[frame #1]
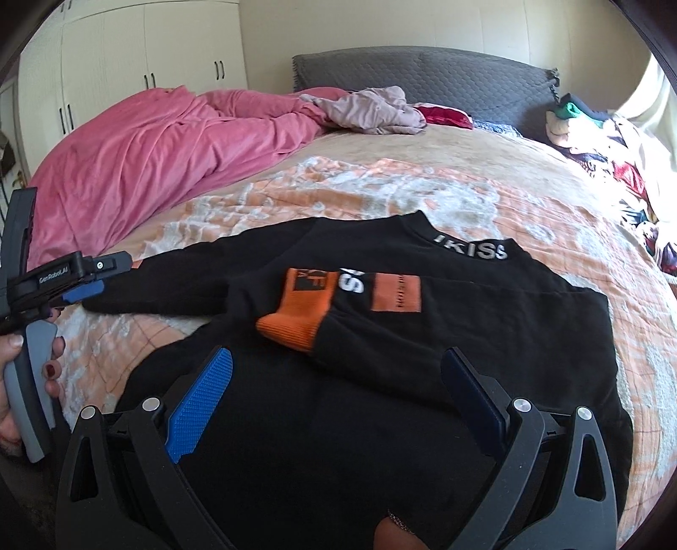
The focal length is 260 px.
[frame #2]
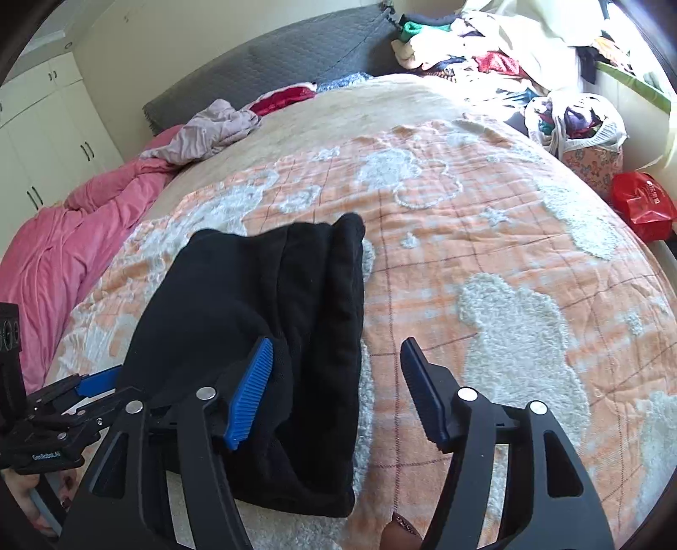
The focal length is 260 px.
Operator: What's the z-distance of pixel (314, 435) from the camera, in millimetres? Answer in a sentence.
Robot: It's roughly 124 millimetres from the lens.
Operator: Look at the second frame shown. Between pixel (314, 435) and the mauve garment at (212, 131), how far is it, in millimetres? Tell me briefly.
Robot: Best guess: 1170 millimetres.
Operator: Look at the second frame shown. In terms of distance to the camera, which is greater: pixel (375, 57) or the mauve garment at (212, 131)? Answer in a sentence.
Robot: It's pixel (375, 57).
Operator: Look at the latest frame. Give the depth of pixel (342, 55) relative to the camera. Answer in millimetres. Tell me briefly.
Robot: About 1296 millimetres.
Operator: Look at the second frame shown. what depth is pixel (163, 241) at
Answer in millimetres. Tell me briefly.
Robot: Close to 422 millimetres.
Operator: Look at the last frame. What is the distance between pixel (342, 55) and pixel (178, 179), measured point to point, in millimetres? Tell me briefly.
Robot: Estimated: 1370 millimetres.
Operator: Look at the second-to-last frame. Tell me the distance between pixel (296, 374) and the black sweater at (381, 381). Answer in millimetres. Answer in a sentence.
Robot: The distance is about 59 millimetres.
